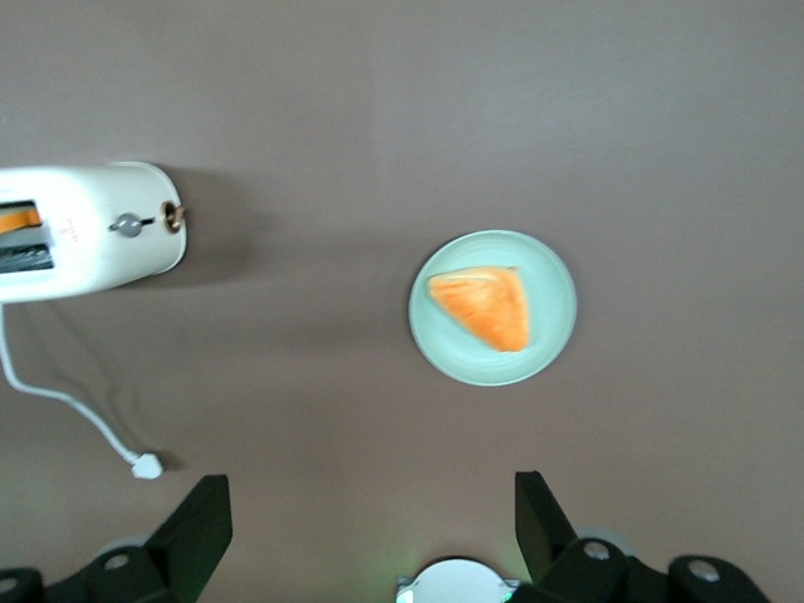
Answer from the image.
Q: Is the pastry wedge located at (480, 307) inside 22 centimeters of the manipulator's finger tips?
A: nope
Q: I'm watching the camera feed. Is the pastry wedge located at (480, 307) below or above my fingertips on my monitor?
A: above
